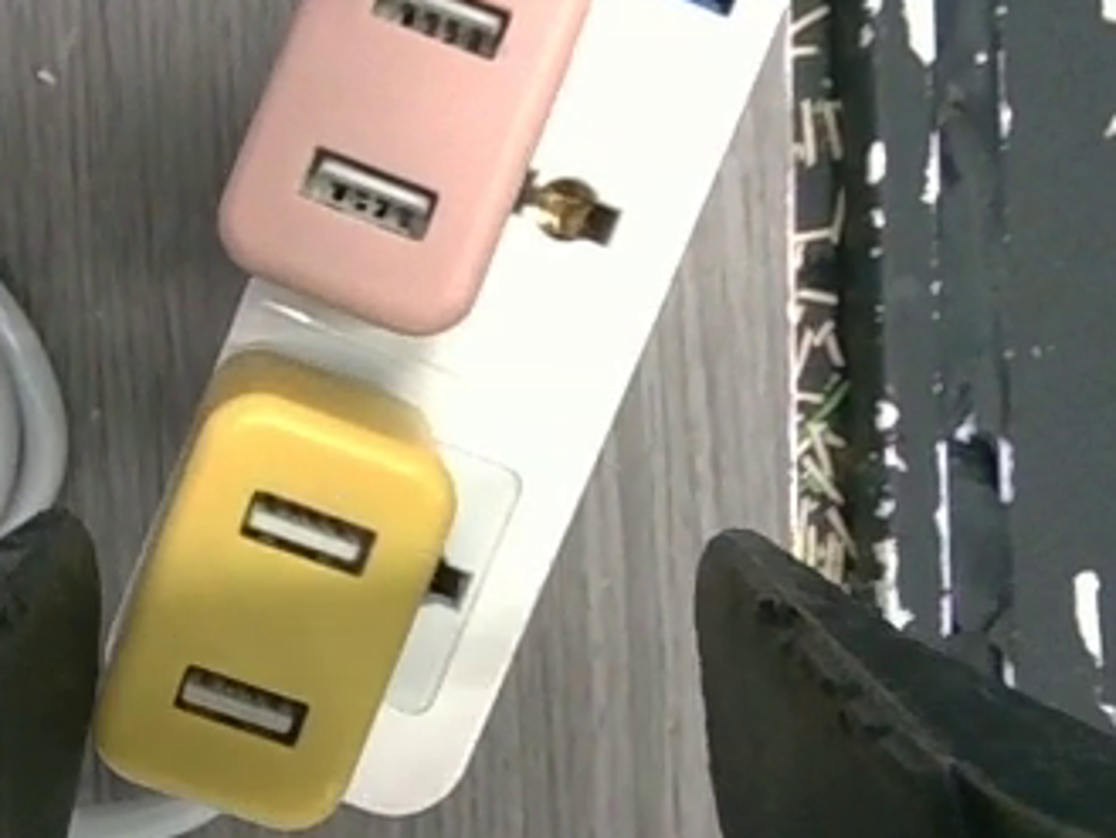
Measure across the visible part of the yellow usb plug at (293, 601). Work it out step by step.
Real span ≈ 2.5 cm
Edge pixels: (155, 546), (401, 644)
Span in the image = sqrt((401 - 155)^2 + (644 - 546)^2) = 265 px
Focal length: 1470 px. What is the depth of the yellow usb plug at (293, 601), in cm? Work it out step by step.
Depth = focal length * real span / span in the image = 1470 * 2.5 / 265 = 13.9 cm
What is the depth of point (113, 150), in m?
0.210
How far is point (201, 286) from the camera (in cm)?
21.2
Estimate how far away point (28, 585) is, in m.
0.122
